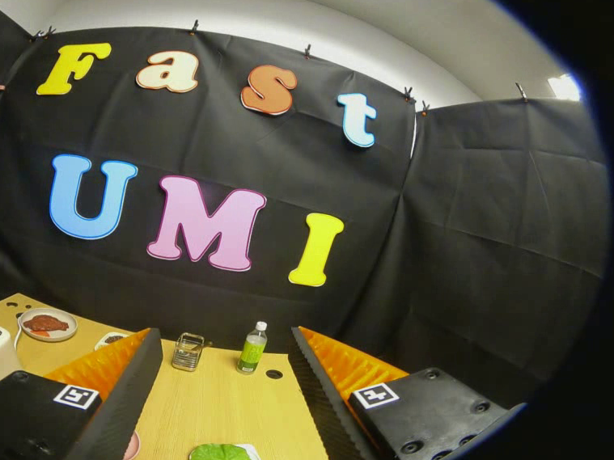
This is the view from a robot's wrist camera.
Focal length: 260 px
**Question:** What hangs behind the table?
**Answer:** A black curtain with large colourful letters on it hangs behind the table.

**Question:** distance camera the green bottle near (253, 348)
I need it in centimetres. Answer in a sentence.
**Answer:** Its depth is about 65.0 centimetres.

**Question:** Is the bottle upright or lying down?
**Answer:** Upright

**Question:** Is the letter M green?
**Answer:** No, the letter M is pinkish purple.

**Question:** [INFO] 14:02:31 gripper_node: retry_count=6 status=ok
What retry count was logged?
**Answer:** 6 retries

